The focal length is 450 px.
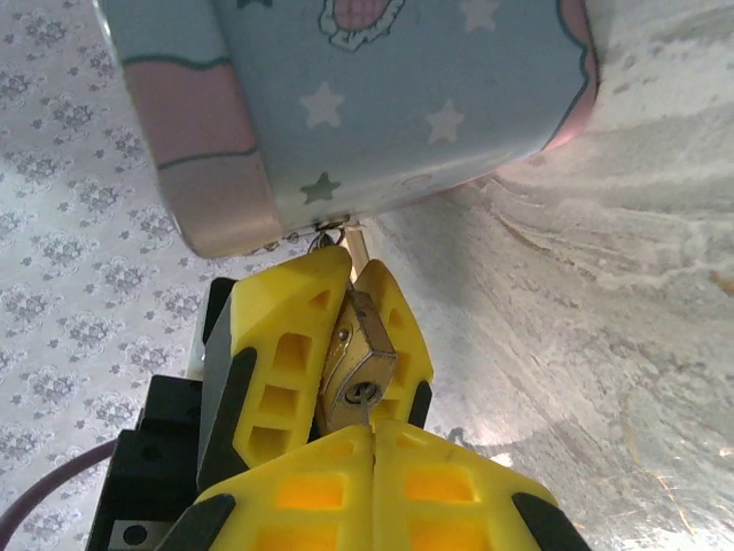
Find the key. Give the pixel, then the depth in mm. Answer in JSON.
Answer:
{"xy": [365, 410], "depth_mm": 118}

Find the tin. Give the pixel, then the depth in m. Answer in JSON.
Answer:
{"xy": [344, 103], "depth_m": 0.070}

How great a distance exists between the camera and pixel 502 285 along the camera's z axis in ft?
0.452

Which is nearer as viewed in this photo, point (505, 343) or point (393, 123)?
point (393, 123)

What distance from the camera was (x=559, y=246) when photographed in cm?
10.3

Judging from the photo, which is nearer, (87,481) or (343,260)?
(343,260)

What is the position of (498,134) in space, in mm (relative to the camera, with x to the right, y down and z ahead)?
(23, -24, 77)

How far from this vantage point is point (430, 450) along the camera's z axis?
0.077 metres

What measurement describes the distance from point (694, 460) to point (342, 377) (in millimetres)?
74

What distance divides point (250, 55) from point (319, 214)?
0.091 ft

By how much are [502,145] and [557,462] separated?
0.345ft

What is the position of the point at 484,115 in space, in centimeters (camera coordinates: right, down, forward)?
(1.9, -2.7, 7.5)

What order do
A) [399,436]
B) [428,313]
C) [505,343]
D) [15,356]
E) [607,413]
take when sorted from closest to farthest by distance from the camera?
1. [399,436]
2. [607,413]
3. [505,343]
4. [428,313]
5. [15,356]

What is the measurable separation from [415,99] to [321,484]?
0.064 metres

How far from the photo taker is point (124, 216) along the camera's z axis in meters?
0.615

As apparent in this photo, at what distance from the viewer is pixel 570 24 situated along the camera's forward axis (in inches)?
2.90

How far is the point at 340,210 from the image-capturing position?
0.275ft

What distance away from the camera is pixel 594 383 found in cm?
10.5

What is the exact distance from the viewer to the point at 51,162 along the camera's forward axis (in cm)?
60.1

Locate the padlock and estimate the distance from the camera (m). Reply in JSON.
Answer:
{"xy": [356, 350], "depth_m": 0.111}
